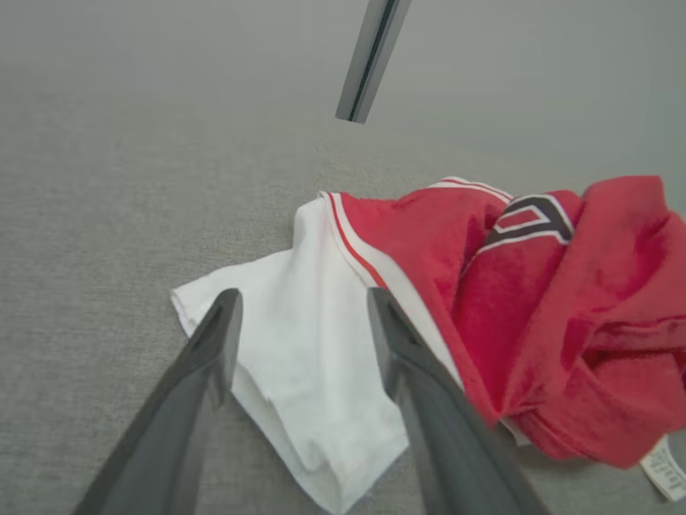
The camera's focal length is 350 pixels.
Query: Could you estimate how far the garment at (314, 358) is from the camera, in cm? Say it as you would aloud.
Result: fifteen centimetres
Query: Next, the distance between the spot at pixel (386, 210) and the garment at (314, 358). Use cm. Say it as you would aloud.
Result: twelve centimetres
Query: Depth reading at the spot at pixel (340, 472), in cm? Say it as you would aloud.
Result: eleven centimetres
